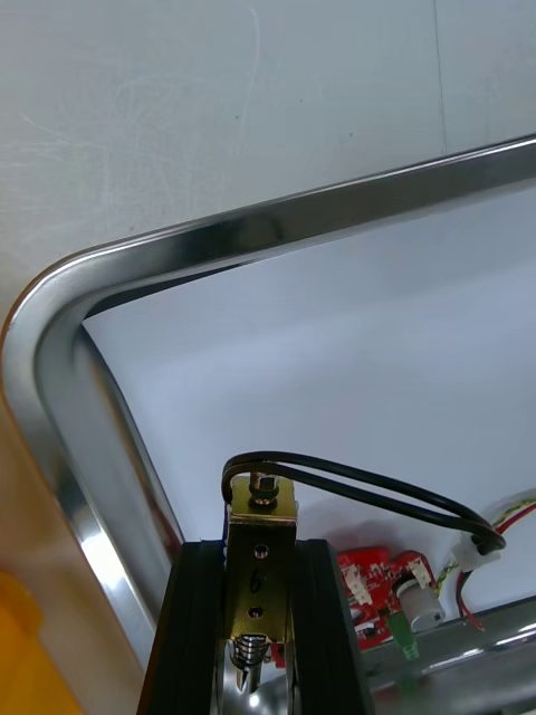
[request] The spot at (19, 564) is how far from the camera? Give it in millimetres.
[reply] 184 millimeters
[request] How far away from the viewer does the spot at (411, 701) sit? Give it in millimetres.
[reply] 215 millimeters
[request] Could you tell me how far apart the spot at (61, 279) and the spot at (296, 221) really are? Give it in millimetres.
[reply] 65 millimeters
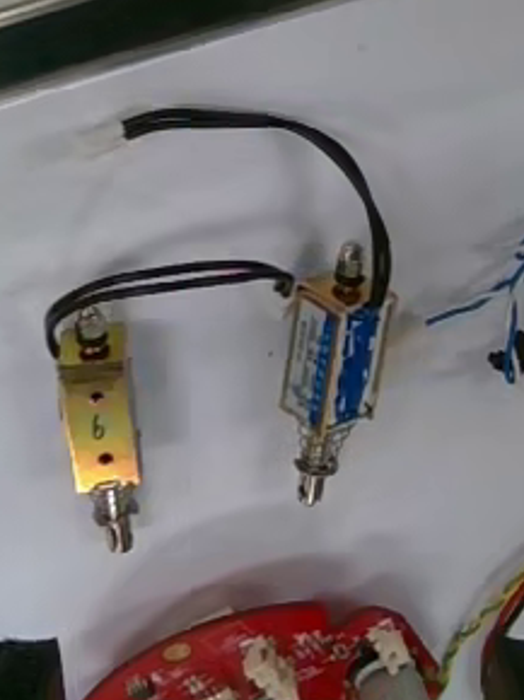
[request] The spot at (170, 276) is how far from the camera? Give it in millimetres.
[reply] 192 millimeters
[request] How far away from the viewer does the spot at (411, 447) sit? Give it in millimetres.
[reply] 224 millimeters
[request] Could you tell me how far apart the spot at (170, 276) and the spot at (443, 293) really are? Give it in millimetres.
[reply] 59 millimeters
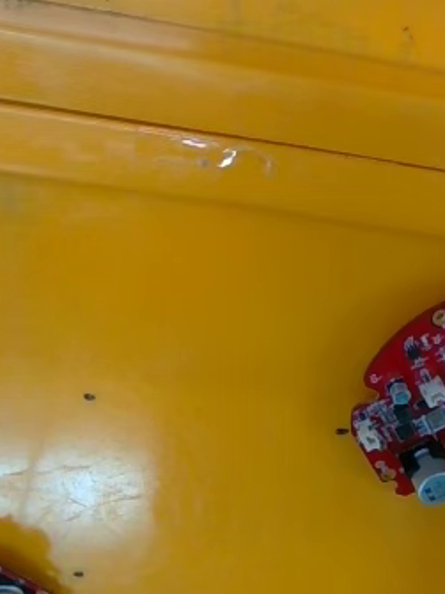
[request] The spot at (273, 543) is how far from the camera? Give it in millimetres.
[reply] 281 millimeters
[request] How far away from the viewer does the spot at (353, 327) sit? Give it in millimetres.
[reply] 244 millimeters
[request] Could you tell me how far apart the spot at (105, 431) and the spot at (339, 46) really are? Give it in millimetres.
[reply] 157 millimeters
